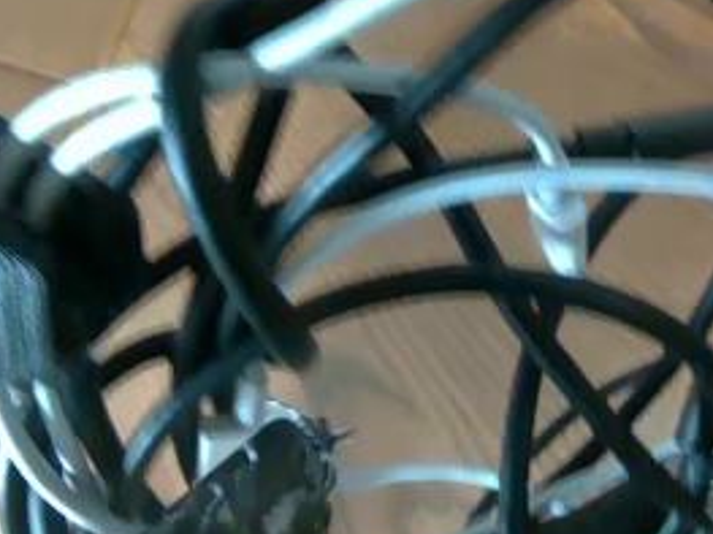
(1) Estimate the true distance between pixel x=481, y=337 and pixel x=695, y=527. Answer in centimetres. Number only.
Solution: 22.8
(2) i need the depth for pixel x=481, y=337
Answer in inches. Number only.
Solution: 14.4
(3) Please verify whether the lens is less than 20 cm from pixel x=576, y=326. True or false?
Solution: false
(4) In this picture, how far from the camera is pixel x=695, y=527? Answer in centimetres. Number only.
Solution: 13.7
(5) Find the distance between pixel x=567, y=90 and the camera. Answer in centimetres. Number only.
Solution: 34.8
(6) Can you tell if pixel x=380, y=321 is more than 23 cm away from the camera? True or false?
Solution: true
